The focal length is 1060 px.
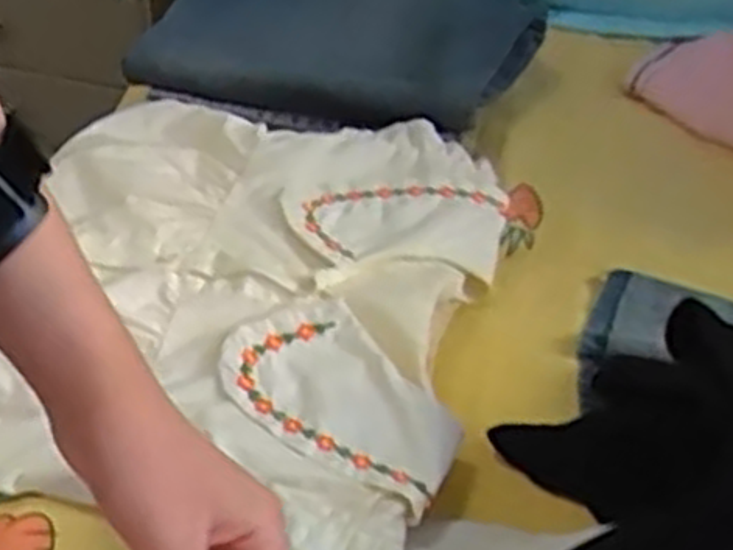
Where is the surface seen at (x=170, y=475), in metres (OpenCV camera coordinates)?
(-0.071, 0.073, 0.378)

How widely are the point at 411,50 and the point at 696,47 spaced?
24.1 cm

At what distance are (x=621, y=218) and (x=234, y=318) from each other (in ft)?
1.037

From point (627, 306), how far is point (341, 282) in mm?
195

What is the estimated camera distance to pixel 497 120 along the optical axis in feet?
2.802

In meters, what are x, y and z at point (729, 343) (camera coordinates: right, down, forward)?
(0.162, 0.032, 0.531)

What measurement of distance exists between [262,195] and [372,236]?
7.7cm

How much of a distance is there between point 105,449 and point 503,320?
36.6 cm

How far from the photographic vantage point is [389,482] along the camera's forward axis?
0.531m

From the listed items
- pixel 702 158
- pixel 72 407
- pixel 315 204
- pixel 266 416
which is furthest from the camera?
pixel 702 158

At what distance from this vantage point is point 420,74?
796 millimetres

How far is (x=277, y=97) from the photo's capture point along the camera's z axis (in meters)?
0.773

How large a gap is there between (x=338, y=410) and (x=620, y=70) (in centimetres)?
45.3

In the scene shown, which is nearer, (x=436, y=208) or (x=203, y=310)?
(x=203, y=310)

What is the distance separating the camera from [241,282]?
615 mm

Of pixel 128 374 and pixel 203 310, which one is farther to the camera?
pixel 203 310

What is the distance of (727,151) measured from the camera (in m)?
0.834

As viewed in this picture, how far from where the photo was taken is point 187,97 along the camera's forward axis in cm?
79.5

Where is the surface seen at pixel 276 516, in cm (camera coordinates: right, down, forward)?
(-3.4, 9.1, 40.0)

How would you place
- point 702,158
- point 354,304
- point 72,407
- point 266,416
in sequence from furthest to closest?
1. point 702,158
2. point 354,304
3. point 266,416
4. point 72,407

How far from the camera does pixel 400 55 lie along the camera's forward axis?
2.726 feet

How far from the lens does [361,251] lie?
25.53 inches
